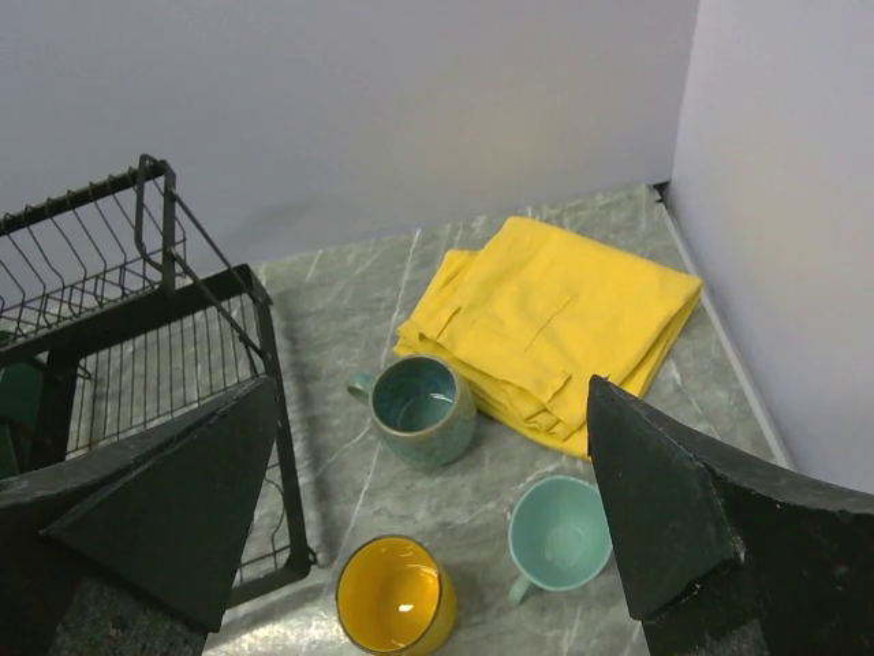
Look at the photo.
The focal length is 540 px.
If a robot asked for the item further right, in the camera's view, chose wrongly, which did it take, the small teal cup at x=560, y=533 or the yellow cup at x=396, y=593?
the yellow cup

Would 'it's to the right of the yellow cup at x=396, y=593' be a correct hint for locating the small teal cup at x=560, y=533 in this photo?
yes

